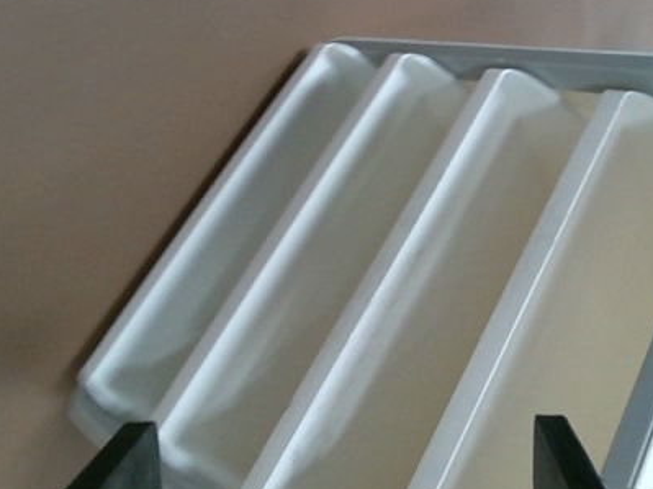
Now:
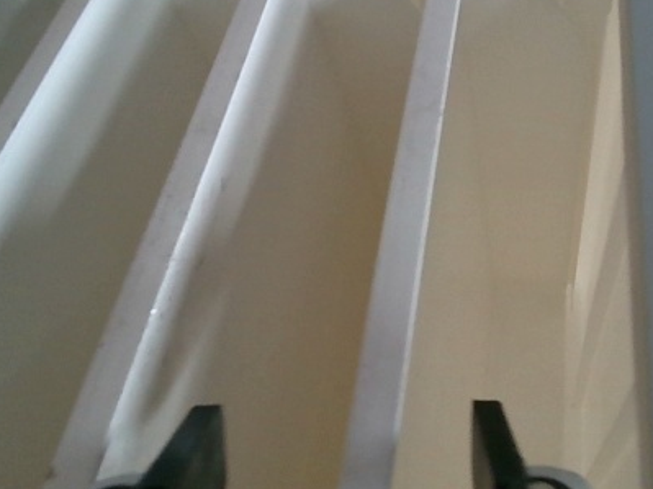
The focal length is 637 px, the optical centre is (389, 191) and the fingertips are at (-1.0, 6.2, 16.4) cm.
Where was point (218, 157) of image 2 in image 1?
[412, 242]
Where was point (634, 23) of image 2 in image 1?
out of view
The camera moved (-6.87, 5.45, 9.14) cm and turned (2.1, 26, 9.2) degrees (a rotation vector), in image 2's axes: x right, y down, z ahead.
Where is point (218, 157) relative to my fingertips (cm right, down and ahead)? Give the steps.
In image 1: (412, 242)
Lens distortion: small
With the camera's turn undone = (412, 242) rotated by (-2.1, -26, -9.2) degrees = (118, 292)
Shift in y = 292 - 157 = 135 px
Pixels from centre = 292 - 191 = 101 px
Depth = (focal length · move down - pixels from centre · move ahead) / shift = (637 · 5.45 - 101 · 9.14) / 135 = (3471.65 - 923.14) / 135 = 2548.51 / 135 = 18.9 cm
Right of the camera = (x - centre x) · depth / focal length = (218 - 389) · 18.9 / 637 = -5.1 cm
Down from the camera = (y - centre y) · depth / focal length = (157 - 191) · 18.9 / 637 = -1.0 cm
From the fingertips = (right, down, depth) - fingertips = (-5.1, -1.0, 18.9) - (-1.0, 6.2, 16.4) = (-4.1, -7.2, 2.5) cm
Would the fingertips close on that exact spot? no
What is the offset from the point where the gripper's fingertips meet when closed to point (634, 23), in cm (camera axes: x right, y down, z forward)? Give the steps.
In image 1: out of view, so can't triangulate
Estimated depth ≈ 19.0 cm
Right of the camera = (x - centre x) · depth / focal length = (634 - 389) · 19.0 / 637 = 7.3 cm
Down from the camera = (y - centre y) · depth / focal length = (23 - 191) · 19.0 / 637 = -5.0 cm
From the fingertips = (right, down, depth) - fingertips = (7.3, -5.0, 19.0) - (-1.0, 6.2, 16.4) = (8.3, -11.2, 2.6) cm
Would the fingertips close on that exact spot? no
